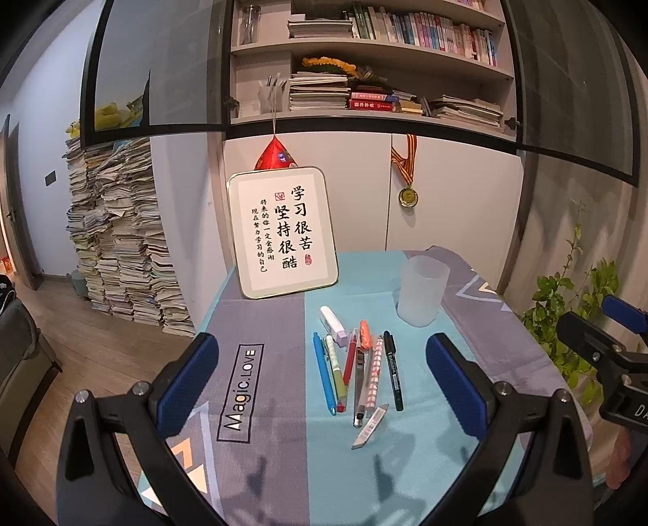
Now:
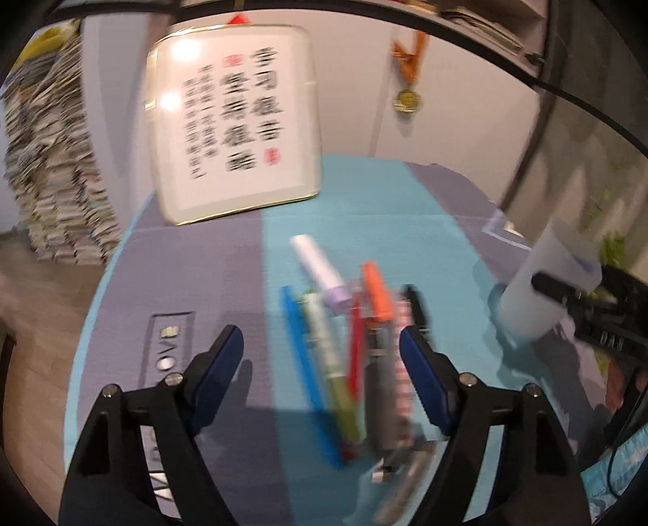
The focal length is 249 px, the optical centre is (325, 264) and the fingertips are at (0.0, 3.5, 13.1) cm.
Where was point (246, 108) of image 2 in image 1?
[289, 229]
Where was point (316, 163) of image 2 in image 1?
[334, 262]
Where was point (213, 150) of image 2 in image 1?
[272, 255]
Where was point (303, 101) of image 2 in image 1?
[324, 223]
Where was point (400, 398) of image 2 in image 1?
[372, 383]
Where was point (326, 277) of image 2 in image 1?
[335, 326]
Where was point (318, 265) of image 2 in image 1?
[331, 321]
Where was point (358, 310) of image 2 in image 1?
[353, 343]
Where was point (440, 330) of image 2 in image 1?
[402, 354]
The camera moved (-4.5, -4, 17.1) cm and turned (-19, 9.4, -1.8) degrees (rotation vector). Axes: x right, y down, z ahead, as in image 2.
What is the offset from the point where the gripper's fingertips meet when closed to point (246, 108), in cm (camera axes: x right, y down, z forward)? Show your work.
In image 1: (289, 229)
Lens distortion: too large to triangulate
Estimated depth ≈ 22.5 cm
Right of the camera ≈ -8.7 cm
Down from the camera ≈ -17.2 cm
From the fingertips = (right, down, depth) - fingertips = (-8.7, -17.2, 22.5) - (0.0, 3.5, 13.1) = (-8.7, -20.7, 9.4) cm
Between the fingers? no
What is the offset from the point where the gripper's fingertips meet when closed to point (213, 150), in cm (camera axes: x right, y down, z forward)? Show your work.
In image 1: (272, 255)
Lens distortion: too large to triangulate
Estimated depth ≈ 22.8 cm
Right of the camera ≈ -12.1 cm
Down from the camera ≈ -12.3 cm
From the fingertips = (right, down, depth) - fingertips = (-12.1, -12.3, 22.8) - (0.0, 3.5, 13.1) = (-12.1, -15.8, 9.7) cm
Between the fingers? no
